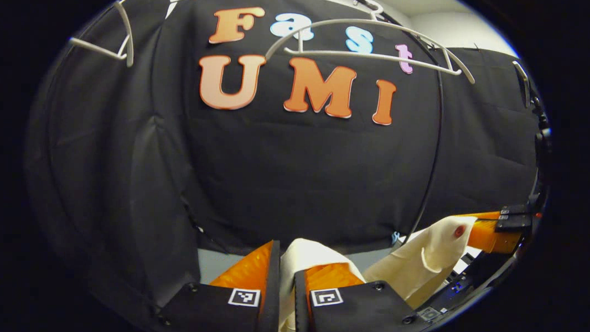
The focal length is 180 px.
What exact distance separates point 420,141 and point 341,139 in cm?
68.5

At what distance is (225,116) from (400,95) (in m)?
1.09

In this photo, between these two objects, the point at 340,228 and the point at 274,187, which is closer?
the point at 274,187

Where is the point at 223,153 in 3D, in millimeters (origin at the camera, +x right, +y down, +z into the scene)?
(-385, -75, 895)

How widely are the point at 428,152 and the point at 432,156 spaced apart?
86 millimetres

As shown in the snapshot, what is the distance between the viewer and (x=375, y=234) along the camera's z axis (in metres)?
1.32

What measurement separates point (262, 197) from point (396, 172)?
0.93 meters

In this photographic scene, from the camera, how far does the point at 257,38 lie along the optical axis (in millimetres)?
682

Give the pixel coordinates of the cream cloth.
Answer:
(303, 255)

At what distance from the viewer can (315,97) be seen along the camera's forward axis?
2.823 ft

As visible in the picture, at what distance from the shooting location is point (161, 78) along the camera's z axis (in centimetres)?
62.2

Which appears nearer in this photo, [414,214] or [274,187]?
[274,187]

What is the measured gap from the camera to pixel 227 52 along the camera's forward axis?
2.248ft

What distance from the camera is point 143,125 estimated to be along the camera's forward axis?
609 millimetres

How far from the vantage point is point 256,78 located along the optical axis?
771 mm

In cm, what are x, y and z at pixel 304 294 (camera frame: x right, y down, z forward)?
(0.6, 7.2, 6.6)

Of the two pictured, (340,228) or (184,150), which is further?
(340,228)

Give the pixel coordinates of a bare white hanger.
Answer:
(375, 55)

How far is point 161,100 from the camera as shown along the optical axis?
0.68 m
